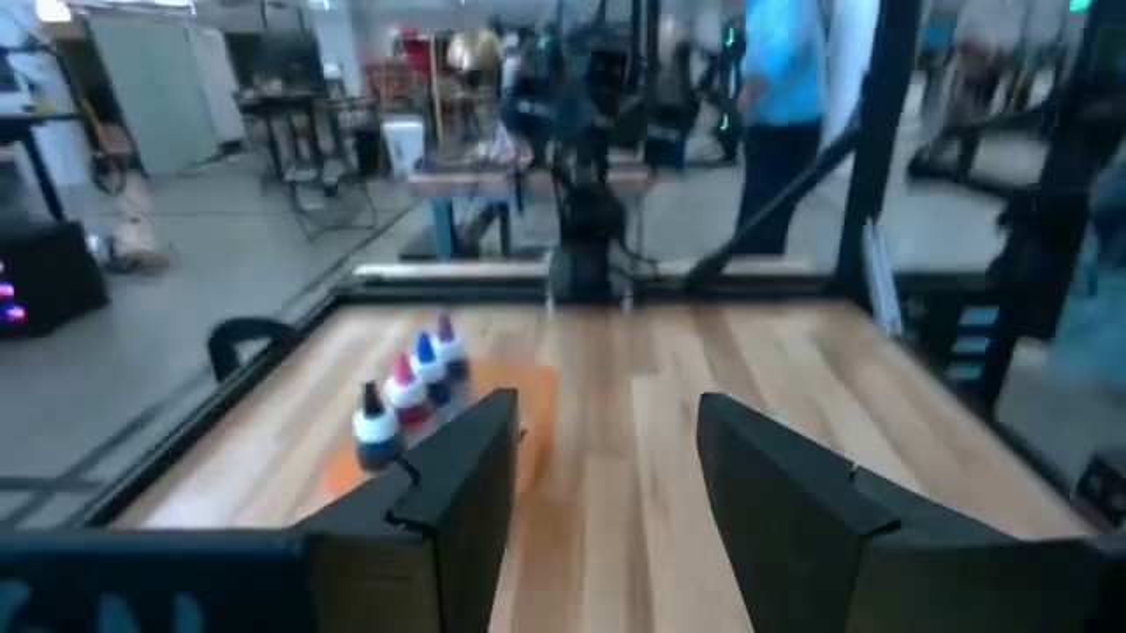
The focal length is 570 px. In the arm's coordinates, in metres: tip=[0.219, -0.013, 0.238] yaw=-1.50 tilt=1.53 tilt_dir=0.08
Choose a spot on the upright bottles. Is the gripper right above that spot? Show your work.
Upright bottles: at (409, 391)
Going straight down, the gripper lands: below the image
Offset right in the image ≈ -0.134 m
Offset up in the image ≈ 0.275 m
Image right, in the arm's axes = (cos(yaw), sin(yaw)) = (cos(-1.50), sin(-1.50)) = (0.071, -0.997)
Image up, in the arm's axes = (-sin(yaw), cos(yaw)) = (0.997, 0.071)
Move = offset right · image right + offset up · image up = -0.134 · (0.071, -0.997) + 0.275 · (0.997, 0.071) = (0.265, 0.153) m
New position = tip + move = (0.219, -0.013) + (0.265, 0.153) = (0.484, 0.140) m
Length of the move = √(0.265² + 0.153²) = 0.306 m
Lined up (within 0.02 m)? 0.306 ≥ 0.02, so no
